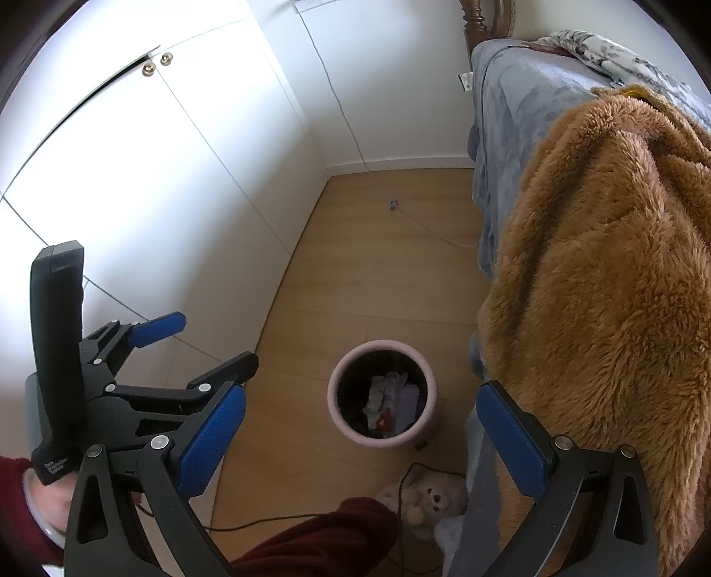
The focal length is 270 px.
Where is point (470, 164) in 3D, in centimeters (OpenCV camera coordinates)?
(44.8, -56.5, 92.7)

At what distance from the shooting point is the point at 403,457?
1.810ft

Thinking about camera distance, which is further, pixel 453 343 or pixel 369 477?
pixel 453 343

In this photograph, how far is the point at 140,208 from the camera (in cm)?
41.6

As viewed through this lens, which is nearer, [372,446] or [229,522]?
[372,446]

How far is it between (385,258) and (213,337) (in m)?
0.56

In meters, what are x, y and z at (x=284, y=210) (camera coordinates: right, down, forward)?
(-0.259, -0.330, 0.881)

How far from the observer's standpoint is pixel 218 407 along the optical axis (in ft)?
0.27

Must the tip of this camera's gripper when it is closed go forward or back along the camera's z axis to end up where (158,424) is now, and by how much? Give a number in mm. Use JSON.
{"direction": "back", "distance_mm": 36}

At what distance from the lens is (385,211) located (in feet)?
3.10

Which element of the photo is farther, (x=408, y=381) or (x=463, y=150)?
(x=463, y=150)

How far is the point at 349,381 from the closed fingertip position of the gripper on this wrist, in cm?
39.4

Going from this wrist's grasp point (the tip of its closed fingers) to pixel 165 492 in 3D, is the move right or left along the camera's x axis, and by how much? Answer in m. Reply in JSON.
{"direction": "left", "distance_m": 0.046}

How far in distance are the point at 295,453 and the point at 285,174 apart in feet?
2.88

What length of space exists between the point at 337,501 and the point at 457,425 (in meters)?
0.34

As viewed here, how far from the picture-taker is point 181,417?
98 mm

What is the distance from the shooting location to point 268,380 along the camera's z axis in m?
0.75

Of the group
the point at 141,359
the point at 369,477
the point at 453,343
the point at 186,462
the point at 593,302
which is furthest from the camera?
the point at 453,343

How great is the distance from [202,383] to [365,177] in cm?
113.4

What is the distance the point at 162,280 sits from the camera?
499mm

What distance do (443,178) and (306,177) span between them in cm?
53.8

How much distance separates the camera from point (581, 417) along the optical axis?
0.08m

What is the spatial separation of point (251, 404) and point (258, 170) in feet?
2.33

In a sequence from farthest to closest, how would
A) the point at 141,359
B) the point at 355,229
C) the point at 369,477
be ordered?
the point at 355,229
the point at 369,477
the point at 141,359

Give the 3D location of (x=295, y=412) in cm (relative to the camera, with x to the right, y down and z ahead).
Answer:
(-17.1, 28.8, 68.1)

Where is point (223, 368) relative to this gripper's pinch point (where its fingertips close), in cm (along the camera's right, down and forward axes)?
(-8.1, 0.0, 1.5)

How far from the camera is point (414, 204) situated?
0.92 meters
